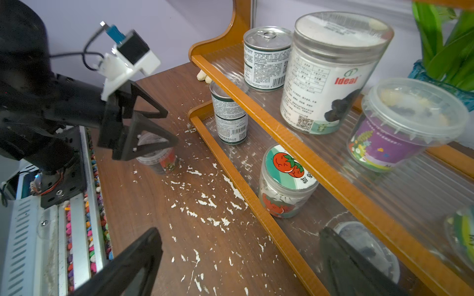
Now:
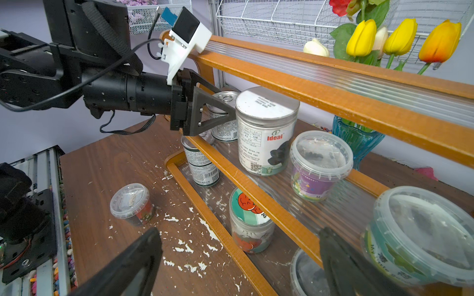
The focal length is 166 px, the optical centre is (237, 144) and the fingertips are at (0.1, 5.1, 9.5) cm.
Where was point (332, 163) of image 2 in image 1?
[429, 122]
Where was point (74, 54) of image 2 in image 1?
out of view
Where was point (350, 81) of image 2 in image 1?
out of view
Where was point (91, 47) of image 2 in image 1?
out of view
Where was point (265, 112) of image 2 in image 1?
[342, 39]
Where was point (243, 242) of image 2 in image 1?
[273, 205]
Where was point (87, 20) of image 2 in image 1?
out of view
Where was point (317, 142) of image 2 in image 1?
[405, 93]
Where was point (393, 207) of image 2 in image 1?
out of view
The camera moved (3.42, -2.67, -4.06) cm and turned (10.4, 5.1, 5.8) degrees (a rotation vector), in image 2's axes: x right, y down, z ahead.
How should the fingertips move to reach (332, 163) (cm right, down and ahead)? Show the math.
Same point in image 1: (429, 122)
Lens distortion: small
Without the rotation = (429, 122) rotated by (-10.4, -5.1, -5.8) degrees = (394, 136)
Parallax in x = 394 − 332 = 62 px
Pixels from centre = 394 − 237 = 157 px
Depth = (focal length × move right − pixels from centre × move ahead) / parallax = (166 × 3.42 − 157 × (-4.06)) / 62 = (567.72 − (-637.42)) / 62 = 1205.14 / 62 = 19.4 cm
Right of the camera = (x − centre x) × depth / focal length = (332 − 237) × 19.4 / 166 = 11.1 cm
Down from the camera = (y − centre y) × depth / focal length = (163 − 144) × 19.4 / 166 = 2.2 cm
From the fingertips = (right, down, depth) − fingertips = (11.1, 2.2, 19.4) − (0.1, 5.1, 9.5) = (11.0, -2.9, 9.9) cm
Between the fingers? no
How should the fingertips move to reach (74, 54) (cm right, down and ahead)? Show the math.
Same point in image 1: out of view, so can't triangulate
Depth ≈ 18.7 cm
Right of the camera ≈ -18.4 cm
Down from the camera ≈ -9.5 cm
From the fingertips = (right, down, depth) − fingertips = (-18.4, -9.5, 18.7) − (0.1, 5.1, 9.5) = (-18.5, -14.6, 9.2) cm
Between the fingers? no
